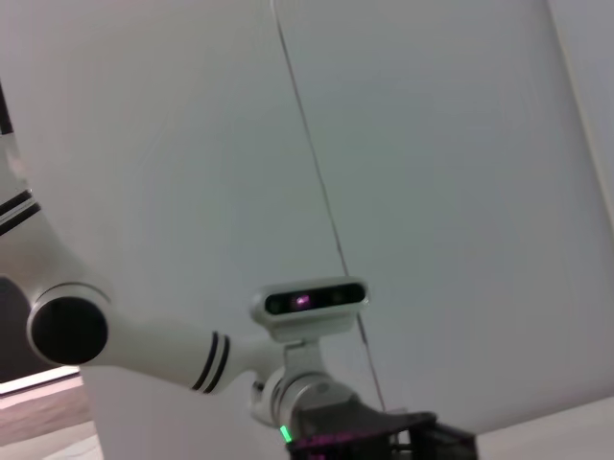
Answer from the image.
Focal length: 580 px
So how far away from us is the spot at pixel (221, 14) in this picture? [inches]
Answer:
about 33.6 inches
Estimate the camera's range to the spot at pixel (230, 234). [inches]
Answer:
about 33.4 inches
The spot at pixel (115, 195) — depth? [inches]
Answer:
about 32.9 inches
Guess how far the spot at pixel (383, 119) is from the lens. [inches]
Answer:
about 34.1 inches
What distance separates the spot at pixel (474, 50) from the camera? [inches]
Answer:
about 34.6 inches
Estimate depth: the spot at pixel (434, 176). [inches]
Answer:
about 34.3 inches
